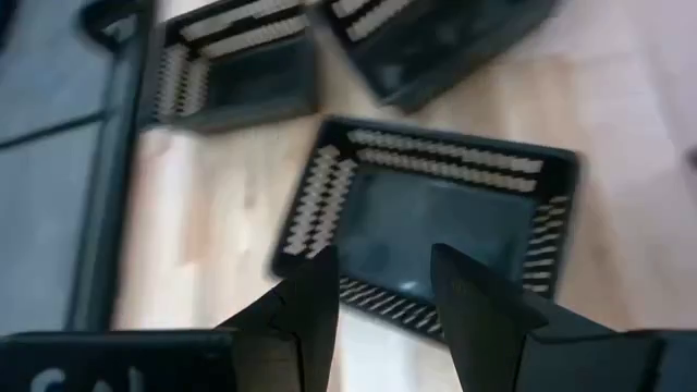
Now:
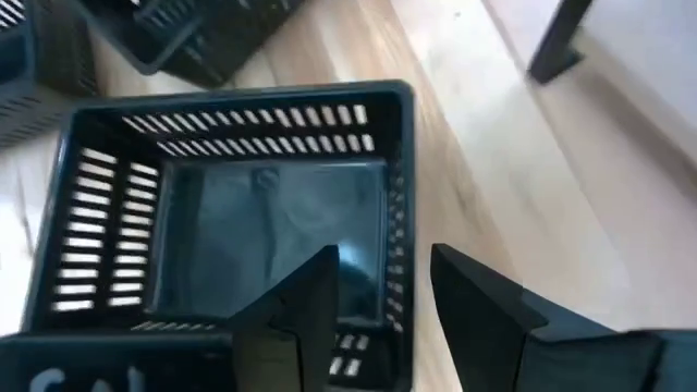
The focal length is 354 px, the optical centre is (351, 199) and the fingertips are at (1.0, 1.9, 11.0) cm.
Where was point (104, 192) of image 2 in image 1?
[320, 179]
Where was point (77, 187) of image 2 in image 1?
[309, 173]
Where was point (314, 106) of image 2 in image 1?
[499, 153]
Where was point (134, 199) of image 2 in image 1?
[335, 188]
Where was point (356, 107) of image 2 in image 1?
[534, 161]
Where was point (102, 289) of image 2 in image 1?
[307, 245]
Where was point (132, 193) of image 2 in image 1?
[335, 182]
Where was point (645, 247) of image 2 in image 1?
out of view
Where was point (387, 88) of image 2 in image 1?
[565, 155]
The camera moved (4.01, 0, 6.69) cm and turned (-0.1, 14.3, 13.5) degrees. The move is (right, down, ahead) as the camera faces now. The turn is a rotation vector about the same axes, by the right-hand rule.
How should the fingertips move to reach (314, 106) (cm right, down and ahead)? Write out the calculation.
Match in image 1: (499, 153)
Lens distortion: small
Corrected for the turn = (499, 153) rotated by (0.1, -14.3, -13.5) degrees = (390, 134)
Shift in x = 390 − 314 = 76 px
Pixels from centre = 390 − 351 = 39 px
Depth = (focal length × move right − pixels from centre × move ahead) / shift = (354 × 4.01 − 39 × 6.69) / 76 = (1419.54 − 260.91) / 76 = 1158.63 / 76 = 15.2 cm
Right of the camera = (x − centre x) × depth / focal length = (314 − 351) × 15.2 / 354 = -1.6 cm
Down from the camera = (y − centre y) × depth / focal length = (106 − 199) × 15.2 / 354 = -4.0 cm
From the fingertips = (right, down, depth) − fingertips = (-1.6, -4.0, 15.2) − (1.0, 1.9, 11.0) = (-2.6, -5.9, 4.2) cm
Would the fingertips close on that exact spot? no
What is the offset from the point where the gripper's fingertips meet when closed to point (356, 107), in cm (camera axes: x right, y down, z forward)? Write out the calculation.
Match in image 1: (534, 161)
Lens distortion: small
Corrected for the turn = (534, 161) rotated by (0.1, -14.3, -13.5) degrees = (421, 135)
Shift in x = 421 − 356 = 65 px
Pixels from centre = 421 − 351 = 70 px
Depth = (focal length × move right − pixels from centre × move ahead) / shift = (354 × 4.01 − 70 × 6.69) / 65 = (1419.54 − 468.3) / 65 = 951.24 / 65 = 14.6 cm
Right of the camera = (x − centre x) × depth / focal length = (356 − 351) × 14.6 / 354 = 0.2 cm
Down from the camera = (y − centre y) × depth / focal length = (107 − 199) × 14.6 / 354 = -3.8 cm
From the fingertips = (right, down, depth) − fingertips = (0.2, -3.8, 14.6) − (1.0, 1.9, 11.0) = (-0.8, -5.7, 3.6) cm
Would the fingertips close on that exact spot? no
